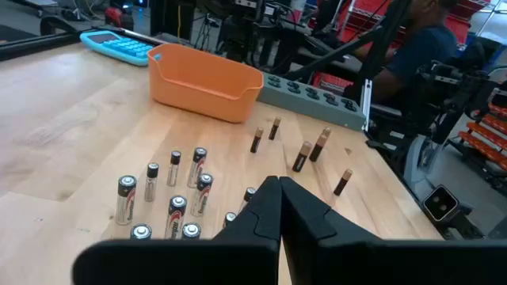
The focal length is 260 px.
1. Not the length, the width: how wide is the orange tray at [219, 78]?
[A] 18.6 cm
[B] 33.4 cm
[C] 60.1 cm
[A] 18.6 cm
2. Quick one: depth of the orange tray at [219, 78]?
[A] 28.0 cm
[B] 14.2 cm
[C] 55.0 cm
[C] 55.0 cm
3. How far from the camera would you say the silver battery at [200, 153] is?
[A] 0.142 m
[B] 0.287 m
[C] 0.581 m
[B] 0.287 m
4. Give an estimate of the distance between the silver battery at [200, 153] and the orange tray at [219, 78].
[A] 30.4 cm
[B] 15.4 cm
[A] 30.4 cm
